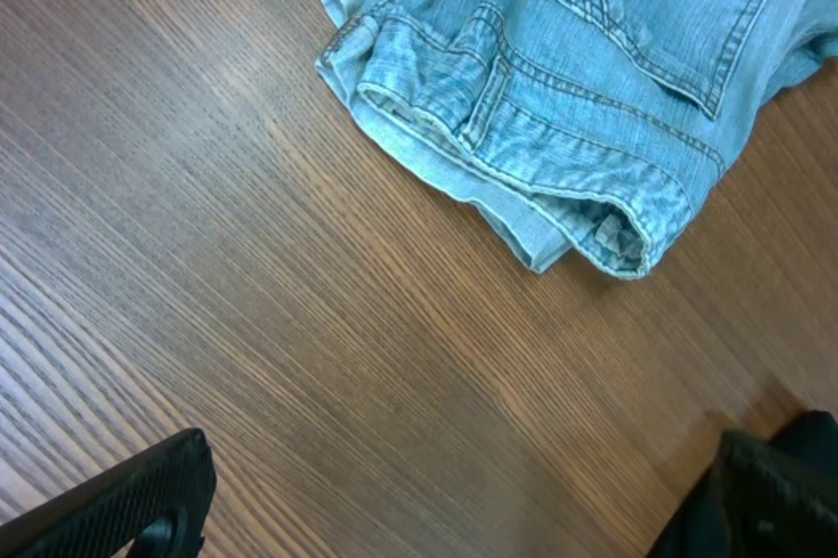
With the gripper as reference, the blue garment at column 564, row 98 sits to the right.
The forward distance from the fingertips along the tool axis to the blue garment is 0.21 meters.
